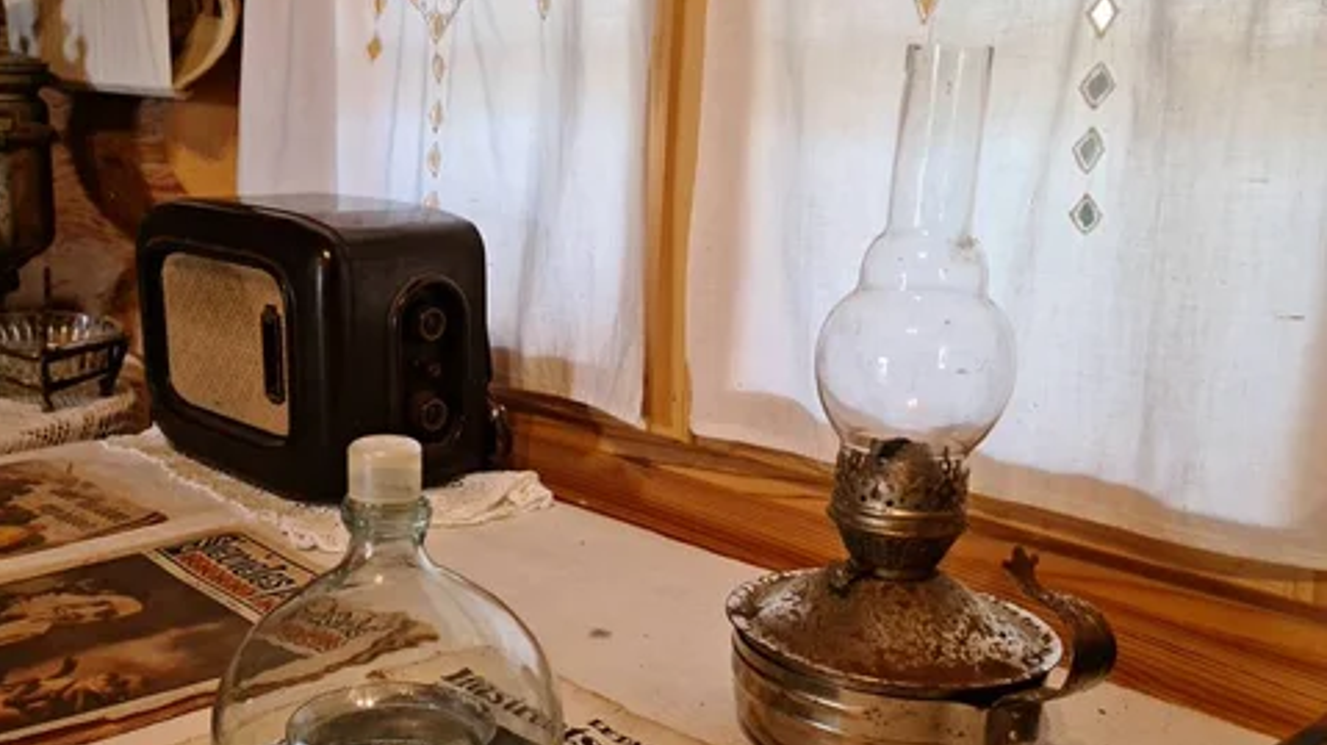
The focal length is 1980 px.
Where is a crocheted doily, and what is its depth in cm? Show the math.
Location: (328, 519)
Endpoints: (112, 447), (549, 502)
Size in pixels = sqrt((549 - 112)^2 + (502 - 447)^2) = 440 px
Physical size: about 29.1 cm
Distance = focal length * physical size / size in pixels = 1980 * 29.1 / 440 = 130.9 cm
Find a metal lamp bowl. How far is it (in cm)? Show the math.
Location: (904, 715)
Endpoints: (741, 715), (1112, 668)
Size in pixels = sqrt((1112 - 741)^2 + (715 - 668)^2) = 374 px
Physical size: about 16.7 cm
Distance = focal length * physical size / size in pixels = 1980 * 16.7 / 374 = 88.4 cm
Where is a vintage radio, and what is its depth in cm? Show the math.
Location: (317, 336)
Endpoints: (142, 308), (488, 364)
Size in pixels = sqrt((488 - 142)^2 + (364 - 308)^2) = 351 px
Physical size: about 22.8 cm
Distance = focal length * physical size / size in pixels = 1980 * 22.8 / 351 = 128.6 cm
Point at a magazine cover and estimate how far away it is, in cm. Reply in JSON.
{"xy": [12, 663], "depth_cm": 102.8}
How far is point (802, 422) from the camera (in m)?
1.167
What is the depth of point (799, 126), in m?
1.132
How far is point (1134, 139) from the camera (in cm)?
97.4
